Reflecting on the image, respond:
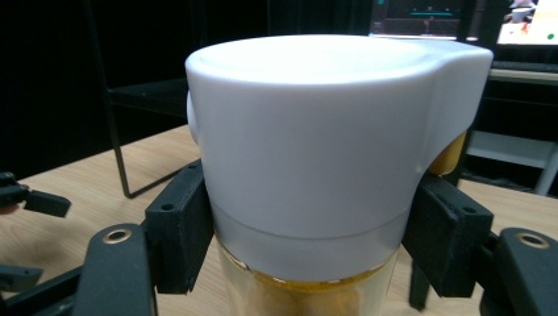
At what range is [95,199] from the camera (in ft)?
1.095

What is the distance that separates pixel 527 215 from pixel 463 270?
36.1 centimetres

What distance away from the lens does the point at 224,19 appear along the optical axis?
4.439 ft

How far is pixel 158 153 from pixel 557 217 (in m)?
0.529

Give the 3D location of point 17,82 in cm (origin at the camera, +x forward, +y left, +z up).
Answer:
(82.7, 75.8, 21.9)

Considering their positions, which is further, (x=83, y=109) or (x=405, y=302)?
(x=83, y=109)

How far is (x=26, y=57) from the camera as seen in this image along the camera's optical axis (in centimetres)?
83.4

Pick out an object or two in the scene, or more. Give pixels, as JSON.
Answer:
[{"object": "jar", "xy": [329, 150]}]

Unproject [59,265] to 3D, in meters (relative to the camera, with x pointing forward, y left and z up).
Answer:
(0.245, 0.189, -0.093)

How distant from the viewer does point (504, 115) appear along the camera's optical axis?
1323mm

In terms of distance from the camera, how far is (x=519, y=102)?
1250 mm

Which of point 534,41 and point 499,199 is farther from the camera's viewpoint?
point 534,41

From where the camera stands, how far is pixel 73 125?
985mm

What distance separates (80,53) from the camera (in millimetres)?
956

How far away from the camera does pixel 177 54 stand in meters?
1.301

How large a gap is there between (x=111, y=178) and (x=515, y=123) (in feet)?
5.381

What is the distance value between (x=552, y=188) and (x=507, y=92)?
500mm

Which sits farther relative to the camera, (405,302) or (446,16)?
(446,16)
